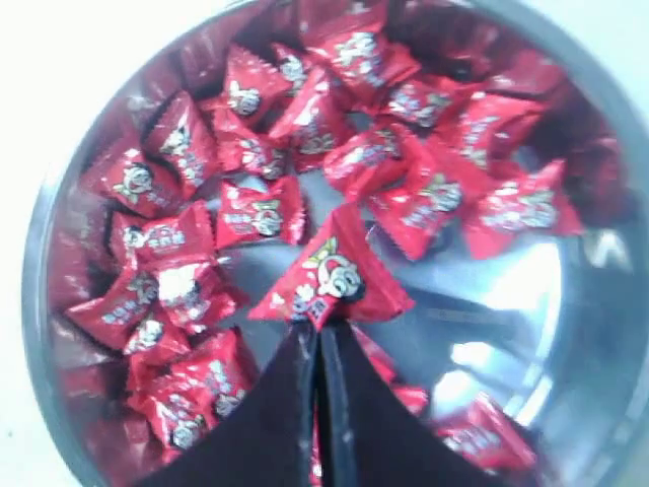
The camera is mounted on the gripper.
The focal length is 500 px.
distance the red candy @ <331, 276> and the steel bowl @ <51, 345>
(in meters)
0.144 m.
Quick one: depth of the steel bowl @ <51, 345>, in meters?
0.199 m.
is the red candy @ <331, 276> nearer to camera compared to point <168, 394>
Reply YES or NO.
YES.
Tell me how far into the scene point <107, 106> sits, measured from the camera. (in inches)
7.5 in.
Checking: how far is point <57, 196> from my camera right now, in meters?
0.195 m.
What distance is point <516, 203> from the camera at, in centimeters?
18.3 cm.
